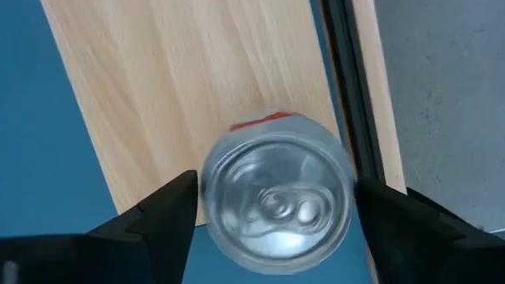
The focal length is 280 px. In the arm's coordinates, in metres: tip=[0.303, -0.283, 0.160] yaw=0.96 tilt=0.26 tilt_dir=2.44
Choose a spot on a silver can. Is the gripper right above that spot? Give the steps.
Silver can: at (279, 177)
Spot straight below the gripper: (280, 189)
Offset right in the image ≈ -0.001 m
Offset up in the image ≈ 0.007 m
Image right, in the arm's axes = (cos(yaw), sin(yaw)) = (cos(0.96), sin(0.96)) = (0.574, 0.819)
Image up, in the arm's axes = (-sin(yaw), cos(yaw)) = (-0.819, 0.574)
Move = offset right × image right + offset up × image up = -0.001 × (0.574, 0.819) + 0.007 × (-0.819, 0.574) = (-0.006, 0.003) m
Goal = tip + move = (0.303, -0.283) + (-0.006, 0.003) = (0.297, -0.280) m
Distance to move = √((-0.006)² + 0.003²) = 0.007 m
Lined up (within 0.02 m)? 0.007 < 0.02, so yes
